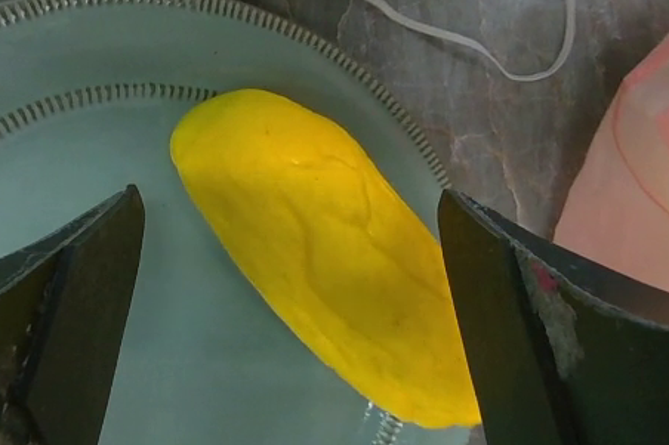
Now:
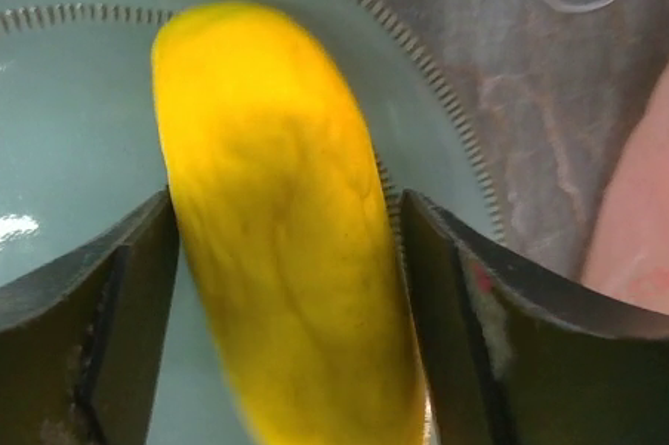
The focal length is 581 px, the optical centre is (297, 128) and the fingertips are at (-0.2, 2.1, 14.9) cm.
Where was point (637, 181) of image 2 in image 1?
[578, 221]
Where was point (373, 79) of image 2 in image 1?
[369, 139]
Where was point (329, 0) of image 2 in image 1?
[331, 76]
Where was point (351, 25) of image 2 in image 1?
[349, 96]
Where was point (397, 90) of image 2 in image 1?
[389, 149]
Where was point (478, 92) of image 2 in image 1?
[451, 149]
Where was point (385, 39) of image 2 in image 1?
[379, 107]
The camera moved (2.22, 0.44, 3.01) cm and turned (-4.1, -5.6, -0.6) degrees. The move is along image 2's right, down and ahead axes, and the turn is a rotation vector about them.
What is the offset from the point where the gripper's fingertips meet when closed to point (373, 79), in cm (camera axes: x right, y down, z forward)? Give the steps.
In image 1: (369, 139)
Lens distortion: small
With the camera's turn undone = (369, 139) rotated by (4.1, 5.6, 0.6) degrees = (428, 98)
Shift in x = 428 - 373 = 55 px
Pixels from centre = 428 - 297 = 131 px
Depth = (focal length * move right - pixels from centre * move ahead) / shift = (581 * 2.22 - 131 * 3.01) / 55 = (1289.82 - 394.31) / 55 = 895.51 / 55 = 16.3 cm
Right of the camera = (x - centre x) * depth / focal length = (373 - 297) * 16.3 / 581 = 2.1 cm
Down from the camera = (y - centre y) * depth / focal length = (79 - 128) * 16.3 / 581 = -1.4 cm
From the fingertips = (right, down, depth) - fingertips = (2.1, -1.4, 16.3) - (-0.2, 2.1, 14.9) = (2.3, -3.5, 1.4) cm
Between the fingers? no
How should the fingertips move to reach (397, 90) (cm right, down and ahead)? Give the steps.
In image 1: (389, 149)
Lens distortion: small
With the camera's turn undone = (389, 149) rotated by (4.1, 5.6, 0.6) degrees = (448, 109)
Shift in x = 448 - 397 = 51 px
Pixels from centre = 448 - 297 = 151 px
Depth = (focal length * move right - pixels from centre * move ahead) / shift = (581 * 2.22 - 151 * 3.01) / 51 = (1289.82 - 454.51) / 51 = 835.31 / 51 = 16.4 cm
Right of the camera = (x - centre x) * depth / focal length = (397 - 297) * 16.4 / 581 = 2.8 cm
Down from the camera = (y - centre y) * depth / focal length = (90 - 128) * 16.4 / 581 = -1.1 cm
From the fingertips = (right, down, depth) - fingertips = (2.8, -1.1, 16.4) - (-0.2, 2.1, 14.9) = (3.0, -3.2, 1.5) cm
Between the fingers? no
